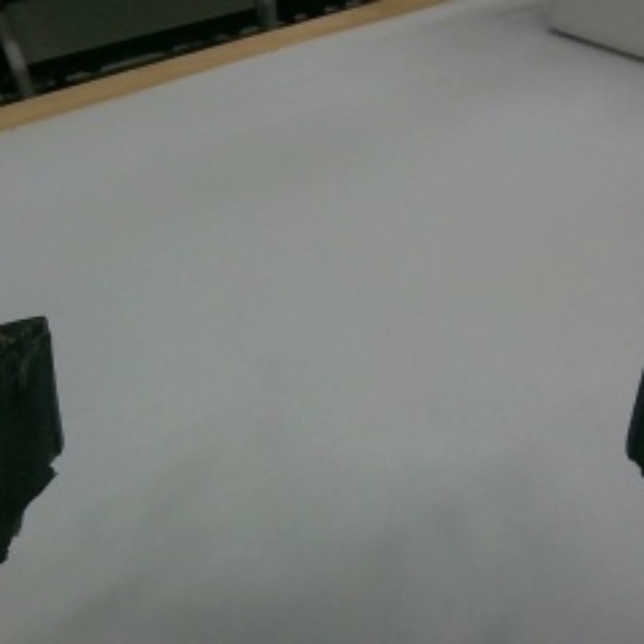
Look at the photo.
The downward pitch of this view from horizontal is 44 deg.
